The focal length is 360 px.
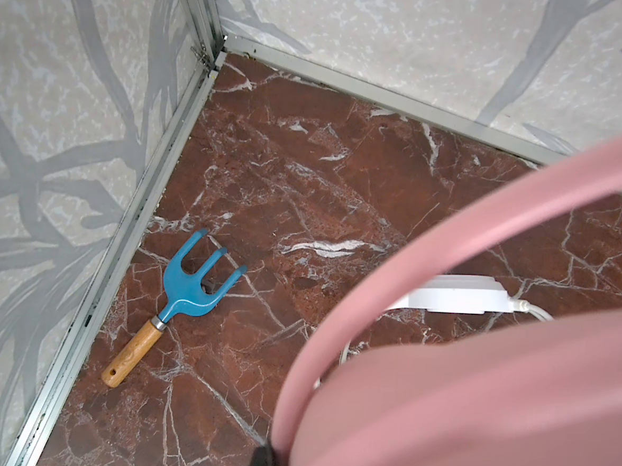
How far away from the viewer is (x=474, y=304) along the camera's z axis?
1.076 feet

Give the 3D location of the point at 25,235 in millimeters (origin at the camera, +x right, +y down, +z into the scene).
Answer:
(-290, 2, 336)

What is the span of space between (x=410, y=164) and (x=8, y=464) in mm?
612

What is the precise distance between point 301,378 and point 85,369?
1.374 feet

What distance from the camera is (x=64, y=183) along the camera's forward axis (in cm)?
36.6

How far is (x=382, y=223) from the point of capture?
44.8cm

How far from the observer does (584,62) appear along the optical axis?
0.395 metres

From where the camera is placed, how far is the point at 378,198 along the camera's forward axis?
45.6cm

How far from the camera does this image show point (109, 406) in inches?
14.74

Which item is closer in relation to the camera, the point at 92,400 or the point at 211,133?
the point at 92,400

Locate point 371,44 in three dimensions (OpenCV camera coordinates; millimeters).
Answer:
(71, -212, 463)

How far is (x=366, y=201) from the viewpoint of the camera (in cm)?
45.4

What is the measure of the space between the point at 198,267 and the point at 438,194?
30.6cm

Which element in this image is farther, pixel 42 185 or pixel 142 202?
pixel 142 202

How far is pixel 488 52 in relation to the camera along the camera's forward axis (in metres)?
0.420

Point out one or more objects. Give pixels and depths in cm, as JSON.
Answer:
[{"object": "blue hand rake", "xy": [197, 283], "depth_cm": 39.5}]

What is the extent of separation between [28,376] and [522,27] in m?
0.653

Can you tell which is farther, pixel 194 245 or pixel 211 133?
pixel 211 133
